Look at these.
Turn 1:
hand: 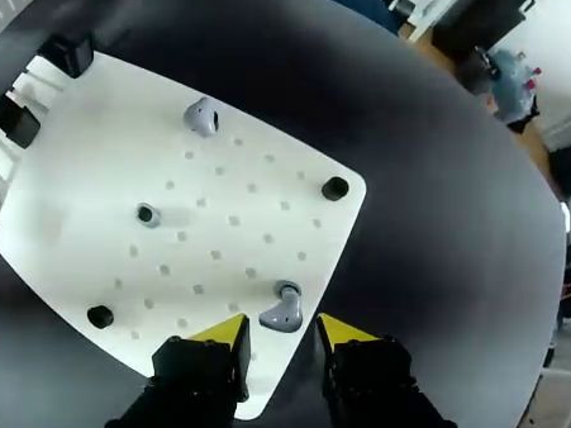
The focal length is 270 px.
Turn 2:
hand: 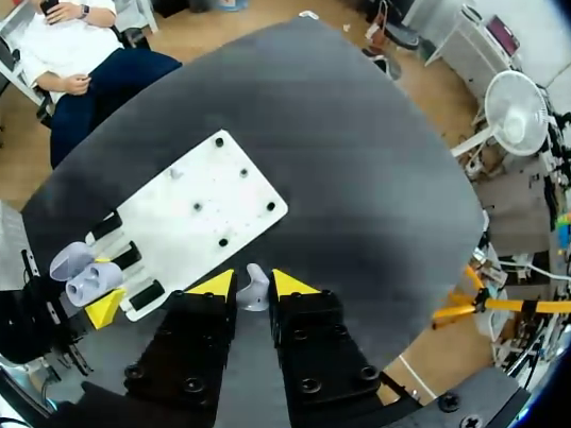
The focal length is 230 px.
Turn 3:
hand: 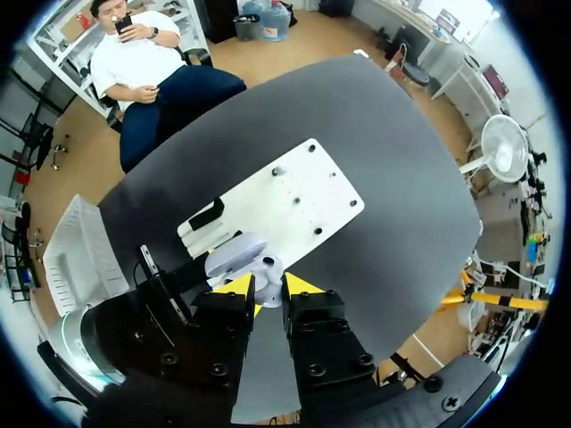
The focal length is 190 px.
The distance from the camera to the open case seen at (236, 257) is twelve centimetres.
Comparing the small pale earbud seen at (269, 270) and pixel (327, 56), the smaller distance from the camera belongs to the small pale earbud seen at (269, 270).
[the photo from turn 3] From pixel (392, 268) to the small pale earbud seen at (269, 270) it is thirty-one centimetres.
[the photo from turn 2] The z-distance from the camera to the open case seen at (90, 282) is eleven centimetres.
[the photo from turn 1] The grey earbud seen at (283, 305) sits ten centimetres from the camera.
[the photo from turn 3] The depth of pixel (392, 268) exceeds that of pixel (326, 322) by twenty-three centimetres.
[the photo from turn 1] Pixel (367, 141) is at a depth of seventeen centimetres.
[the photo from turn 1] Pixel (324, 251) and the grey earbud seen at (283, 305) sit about five centimetres from each other.
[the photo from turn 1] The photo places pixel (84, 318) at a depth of eleven centimetres.
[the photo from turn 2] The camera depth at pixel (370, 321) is thirty-one centimetres.
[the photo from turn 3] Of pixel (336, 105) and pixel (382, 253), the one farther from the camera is pixel (336, 105).
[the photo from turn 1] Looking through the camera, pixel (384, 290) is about fifteen centimetres away.
